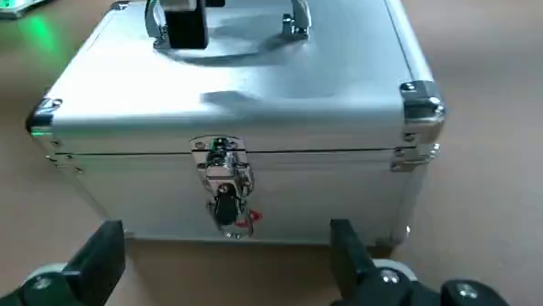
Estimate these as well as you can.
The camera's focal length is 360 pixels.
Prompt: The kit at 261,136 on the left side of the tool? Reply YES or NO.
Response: NO

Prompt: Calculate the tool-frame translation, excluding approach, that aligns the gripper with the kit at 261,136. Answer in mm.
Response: right 15 millimetres and up 30 millimetres

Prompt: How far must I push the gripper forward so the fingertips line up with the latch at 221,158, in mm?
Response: around 55 millimetres

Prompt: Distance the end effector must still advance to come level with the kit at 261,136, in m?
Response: around 0.046 metres

